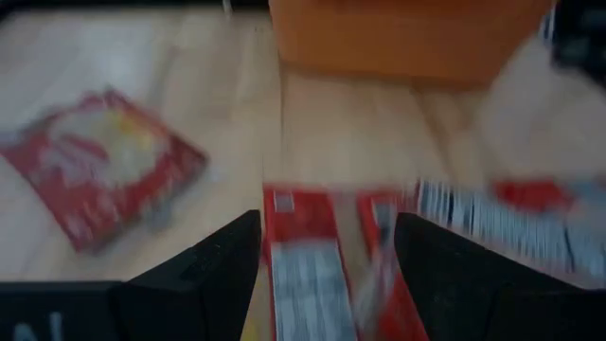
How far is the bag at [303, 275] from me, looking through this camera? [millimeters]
157 mm

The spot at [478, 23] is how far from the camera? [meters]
0.27 m

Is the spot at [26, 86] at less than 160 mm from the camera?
no

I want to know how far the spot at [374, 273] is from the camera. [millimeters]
153 mm

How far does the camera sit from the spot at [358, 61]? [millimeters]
322 mm

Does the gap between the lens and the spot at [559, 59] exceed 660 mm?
no

